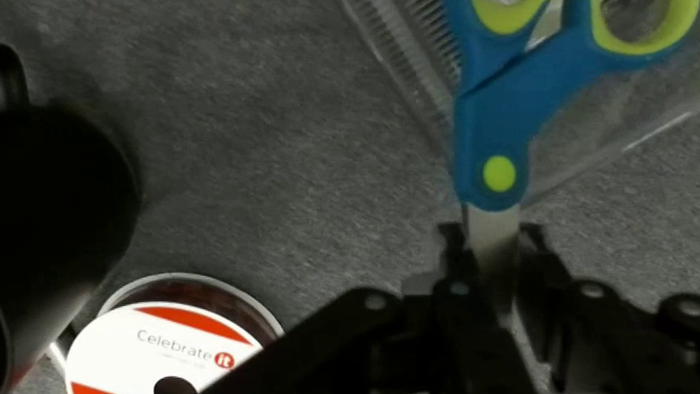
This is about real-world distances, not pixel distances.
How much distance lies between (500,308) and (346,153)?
4.20 inches

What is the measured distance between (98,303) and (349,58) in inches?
6.44

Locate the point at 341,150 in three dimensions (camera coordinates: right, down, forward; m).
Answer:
(-0.003, -0.019, 0.244)

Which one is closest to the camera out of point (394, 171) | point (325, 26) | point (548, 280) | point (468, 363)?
point (468, 363)

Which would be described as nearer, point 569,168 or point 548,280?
point 548,280

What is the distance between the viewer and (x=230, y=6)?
22.5 cm

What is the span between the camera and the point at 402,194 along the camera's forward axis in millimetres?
249

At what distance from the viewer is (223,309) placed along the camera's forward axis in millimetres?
259

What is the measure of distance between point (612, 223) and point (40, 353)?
0.719 ft

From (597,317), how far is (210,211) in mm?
183

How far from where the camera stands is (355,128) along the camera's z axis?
23.9 centimetres

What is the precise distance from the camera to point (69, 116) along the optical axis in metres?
0.237

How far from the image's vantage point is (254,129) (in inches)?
9.56

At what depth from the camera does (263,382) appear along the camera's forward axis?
96 mm

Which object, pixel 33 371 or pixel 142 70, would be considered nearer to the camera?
pixel 142 70

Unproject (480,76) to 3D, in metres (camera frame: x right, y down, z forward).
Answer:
(0.034, -0.031, 0.149)

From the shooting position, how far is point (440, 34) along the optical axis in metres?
0.218

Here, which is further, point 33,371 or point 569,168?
point 33,371

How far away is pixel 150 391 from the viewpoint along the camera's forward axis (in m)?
0.271

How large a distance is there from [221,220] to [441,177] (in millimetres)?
97

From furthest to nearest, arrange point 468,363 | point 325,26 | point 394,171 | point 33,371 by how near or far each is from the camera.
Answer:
1. point 33,371
2. point 394,171
3. point 325,26
4. point 468,363

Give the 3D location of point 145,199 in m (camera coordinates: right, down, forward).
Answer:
(-0.087, 0.001, 0.259)

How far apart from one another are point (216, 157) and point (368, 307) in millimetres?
150
